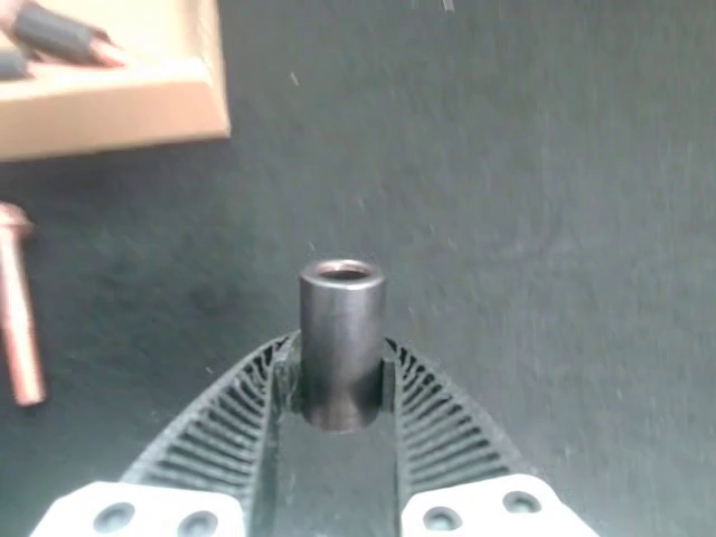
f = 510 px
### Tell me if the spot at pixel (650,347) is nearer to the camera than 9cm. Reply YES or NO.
NO

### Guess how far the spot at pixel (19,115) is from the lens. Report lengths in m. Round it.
Depth: 0.19m.

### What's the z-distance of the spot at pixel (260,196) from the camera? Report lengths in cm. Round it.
22cm from the camera.

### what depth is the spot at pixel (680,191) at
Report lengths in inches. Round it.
Close to 9in.

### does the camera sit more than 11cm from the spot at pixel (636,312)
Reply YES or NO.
YES

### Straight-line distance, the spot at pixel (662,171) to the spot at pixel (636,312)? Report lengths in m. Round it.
I'd say 0.07m.

